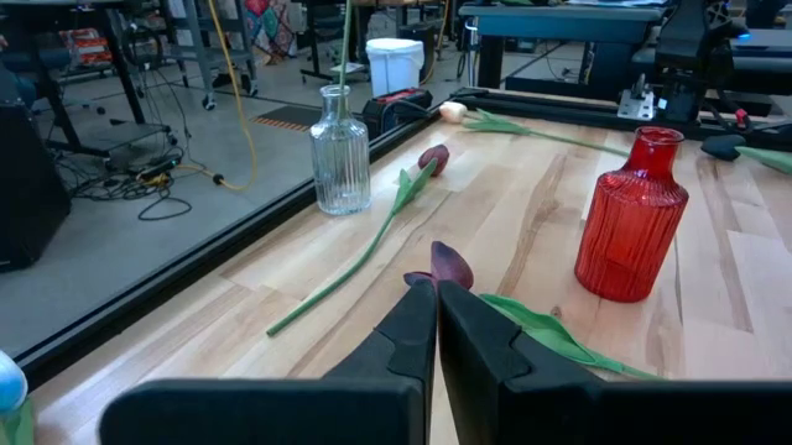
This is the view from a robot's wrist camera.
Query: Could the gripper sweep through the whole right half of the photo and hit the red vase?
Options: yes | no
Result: yes
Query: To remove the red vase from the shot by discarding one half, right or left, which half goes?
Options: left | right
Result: right
